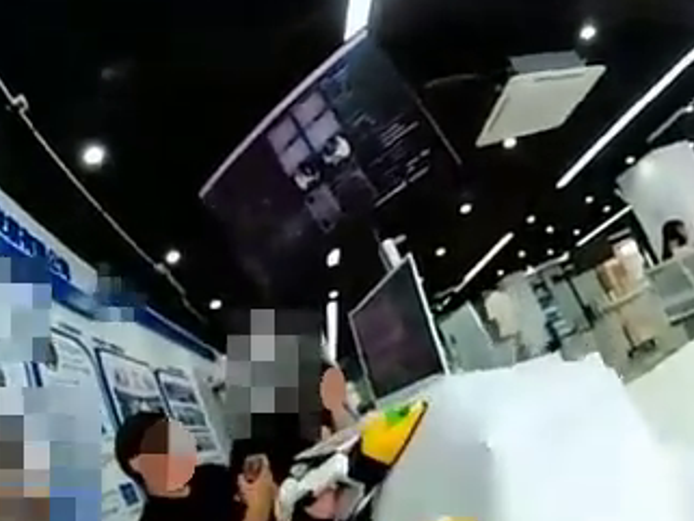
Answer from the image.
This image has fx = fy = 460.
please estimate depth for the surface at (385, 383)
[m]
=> 0.971 m.
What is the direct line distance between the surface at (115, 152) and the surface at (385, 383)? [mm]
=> 2622 mm.
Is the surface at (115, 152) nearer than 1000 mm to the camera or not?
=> No.
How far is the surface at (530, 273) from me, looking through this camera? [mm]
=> 4958 mm.
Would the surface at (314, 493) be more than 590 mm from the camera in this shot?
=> No.
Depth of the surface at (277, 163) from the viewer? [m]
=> 1.009 m.
